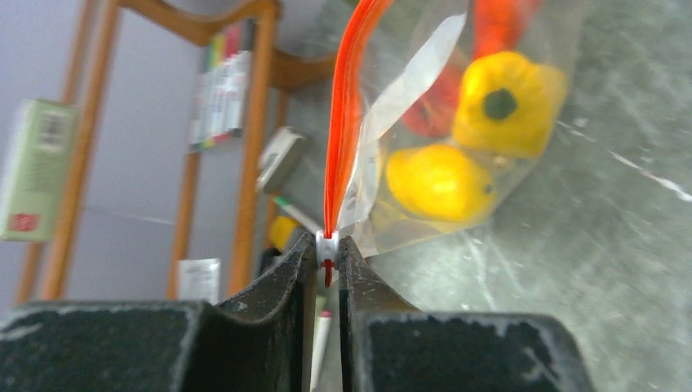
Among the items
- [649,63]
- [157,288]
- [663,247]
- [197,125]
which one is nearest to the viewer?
[663,247]

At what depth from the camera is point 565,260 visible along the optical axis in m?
0.307

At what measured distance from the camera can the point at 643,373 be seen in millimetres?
263

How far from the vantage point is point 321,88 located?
0.545 metres

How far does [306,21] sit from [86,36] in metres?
0.345

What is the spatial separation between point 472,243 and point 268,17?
0.328m

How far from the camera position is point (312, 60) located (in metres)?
0.510

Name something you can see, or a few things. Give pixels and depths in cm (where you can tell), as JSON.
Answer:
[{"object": "white slider", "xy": [326, 246], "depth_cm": 12.9}, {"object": "red-orange zipper", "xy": [346, 107]}]

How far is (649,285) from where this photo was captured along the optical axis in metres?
0.270

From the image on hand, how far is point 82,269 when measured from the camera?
1.687 ft

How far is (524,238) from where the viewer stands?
0.331 meters

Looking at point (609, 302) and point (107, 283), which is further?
point (107, 283)

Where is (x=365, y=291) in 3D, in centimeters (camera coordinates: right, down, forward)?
(0.5, 2.2, 8.5)

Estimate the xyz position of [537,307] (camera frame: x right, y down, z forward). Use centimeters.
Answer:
(17.3, 9.8, 31.4)

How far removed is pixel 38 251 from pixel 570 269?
18.32 inches

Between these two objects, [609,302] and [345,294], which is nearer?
[345,294]

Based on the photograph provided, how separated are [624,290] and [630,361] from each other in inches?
2.09

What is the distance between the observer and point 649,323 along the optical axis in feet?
0.872
